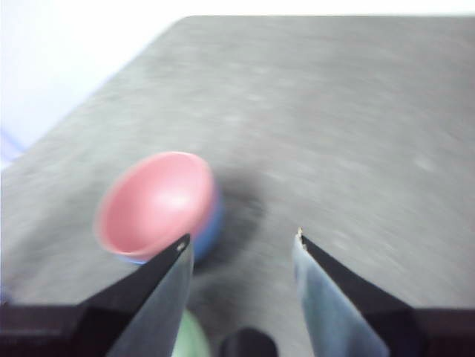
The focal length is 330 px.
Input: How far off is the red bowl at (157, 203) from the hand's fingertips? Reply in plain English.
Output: 354 mm from the fingertips.
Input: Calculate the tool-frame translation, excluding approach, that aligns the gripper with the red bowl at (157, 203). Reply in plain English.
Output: Shift 119 mm left and 130 mm down.
